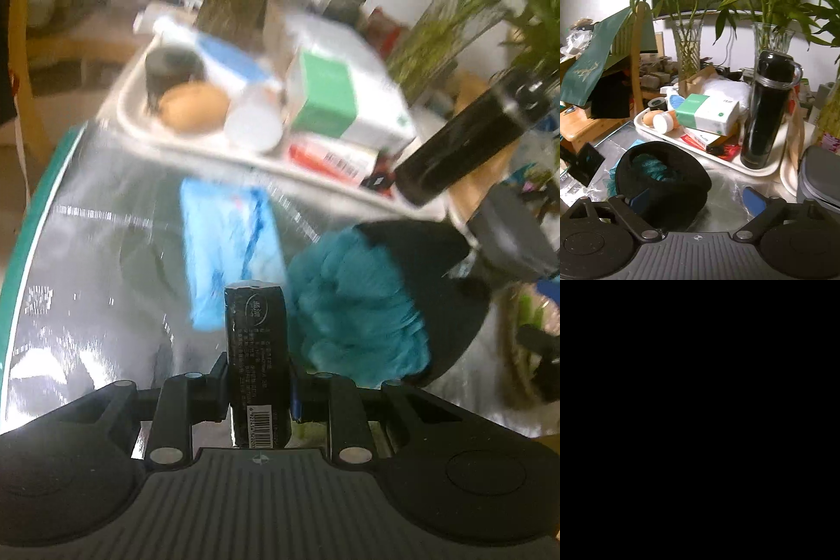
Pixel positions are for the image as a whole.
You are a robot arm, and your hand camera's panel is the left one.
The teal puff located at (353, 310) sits 0.201 metres from the camera.
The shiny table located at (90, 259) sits 0.214 metres from the camera.
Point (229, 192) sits 0.273 metres from the camera.
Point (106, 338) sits 0.200 metres from the camera.
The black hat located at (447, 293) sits 0.189 metres from the camera.
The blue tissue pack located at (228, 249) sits 0.248 metres from the camera.
